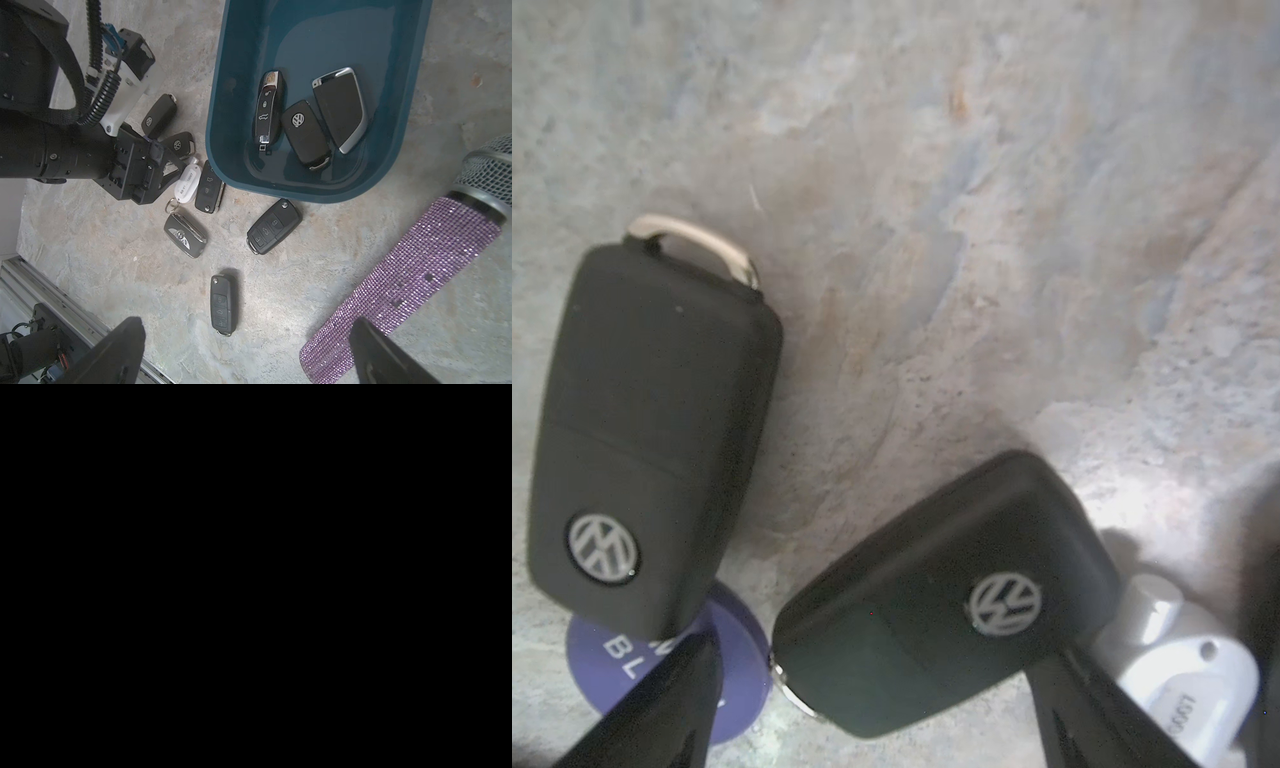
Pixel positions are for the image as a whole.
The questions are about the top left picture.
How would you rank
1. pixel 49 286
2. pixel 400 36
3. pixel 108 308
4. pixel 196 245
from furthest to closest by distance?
pixel 49 286
pixel 108 308
pixel 196 245
pixel 400 36

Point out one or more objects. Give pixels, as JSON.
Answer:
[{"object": "storage box", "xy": [329, 194]}]

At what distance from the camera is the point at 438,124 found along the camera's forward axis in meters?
0.202

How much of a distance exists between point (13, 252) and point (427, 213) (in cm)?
87.7

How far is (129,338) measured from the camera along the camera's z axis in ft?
0.246

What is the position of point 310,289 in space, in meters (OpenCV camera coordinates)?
(0.059, 0.100, 0.235)

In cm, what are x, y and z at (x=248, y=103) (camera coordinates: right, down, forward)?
(-1.1, -10.1, 26.9)

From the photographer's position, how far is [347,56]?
23.8cm

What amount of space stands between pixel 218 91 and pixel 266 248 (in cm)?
16.4

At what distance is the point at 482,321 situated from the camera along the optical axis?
181mm

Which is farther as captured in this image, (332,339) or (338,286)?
(338,286)

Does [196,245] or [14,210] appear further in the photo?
[14,210]

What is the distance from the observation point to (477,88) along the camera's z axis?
19.4 cm

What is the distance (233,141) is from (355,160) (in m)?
0.133

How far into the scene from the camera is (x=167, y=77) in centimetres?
34.5

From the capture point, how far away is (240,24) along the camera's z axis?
243 millimetres

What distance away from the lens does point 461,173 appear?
6.82 inches

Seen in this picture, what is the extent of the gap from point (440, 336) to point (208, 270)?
0.246m
